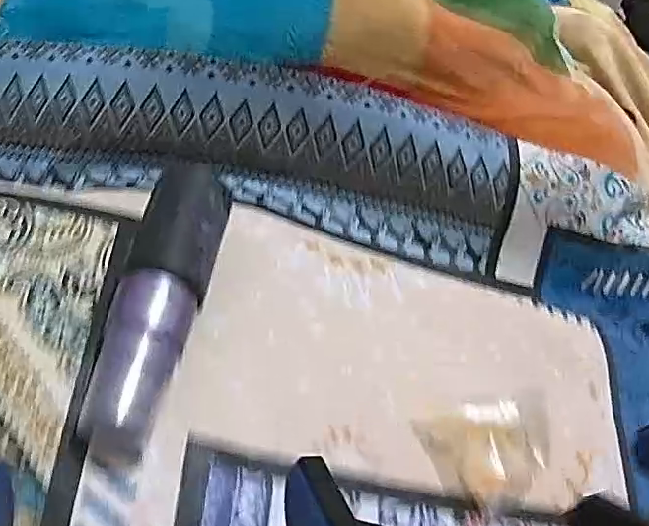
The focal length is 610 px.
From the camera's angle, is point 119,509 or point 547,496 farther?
point 547,496

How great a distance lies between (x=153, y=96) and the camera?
26.6cm

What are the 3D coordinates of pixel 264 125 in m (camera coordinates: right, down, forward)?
(-0.027, -0.066, 0.286)

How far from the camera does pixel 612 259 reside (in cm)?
34.6

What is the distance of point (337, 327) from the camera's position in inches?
7.88

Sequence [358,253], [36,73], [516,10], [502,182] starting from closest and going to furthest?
[358,253] → [36,73] → [502,182] → [516,10]

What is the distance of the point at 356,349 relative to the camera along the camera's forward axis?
19.9 centimetres

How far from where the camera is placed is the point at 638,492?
0.228 meters

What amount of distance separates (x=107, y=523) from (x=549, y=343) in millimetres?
197

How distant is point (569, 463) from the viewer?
0.707 ft

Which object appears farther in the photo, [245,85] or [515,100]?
[515,100]

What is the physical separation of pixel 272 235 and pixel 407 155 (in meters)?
0.117

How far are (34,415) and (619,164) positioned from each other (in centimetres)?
36.1

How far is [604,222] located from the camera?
336 mm

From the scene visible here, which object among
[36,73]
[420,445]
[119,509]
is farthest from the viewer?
[36,73]

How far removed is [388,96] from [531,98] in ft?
0.352

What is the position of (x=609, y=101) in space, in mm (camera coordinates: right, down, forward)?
(216, -118, 403)

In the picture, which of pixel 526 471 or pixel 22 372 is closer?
pixel 22 372

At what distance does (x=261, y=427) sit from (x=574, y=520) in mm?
129

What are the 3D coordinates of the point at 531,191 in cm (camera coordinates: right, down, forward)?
(11.6, -4.0, 32.0)

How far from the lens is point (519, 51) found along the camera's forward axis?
1.138ft

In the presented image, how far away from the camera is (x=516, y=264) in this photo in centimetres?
33.3
